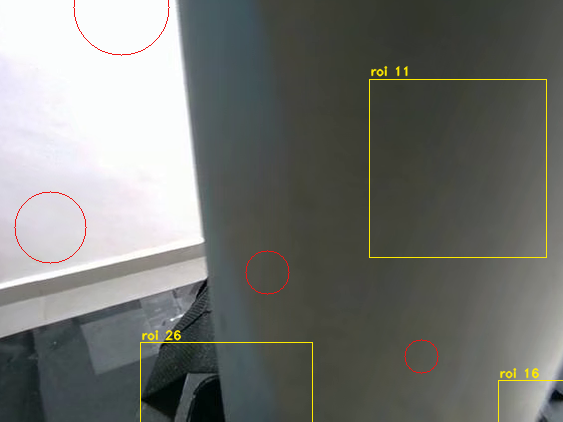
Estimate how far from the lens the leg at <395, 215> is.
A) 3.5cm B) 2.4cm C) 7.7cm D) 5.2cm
D
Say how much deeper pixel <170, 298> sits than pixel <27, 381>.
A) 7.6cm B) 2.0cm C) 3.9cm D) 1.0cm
A
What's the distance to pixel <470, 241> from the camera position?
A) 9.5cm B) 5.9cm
B
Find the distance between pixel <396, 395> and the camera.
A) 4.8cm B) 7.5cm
B
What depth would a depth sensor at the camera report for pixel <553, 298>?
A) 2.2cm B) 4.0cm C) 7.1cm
C
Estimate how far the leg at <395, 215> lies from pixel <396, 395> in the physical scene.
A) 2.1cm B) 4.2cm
B
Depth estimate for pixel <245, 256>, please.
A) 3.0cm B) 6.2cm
B
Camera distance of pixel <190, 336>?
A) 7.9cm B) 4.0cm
A
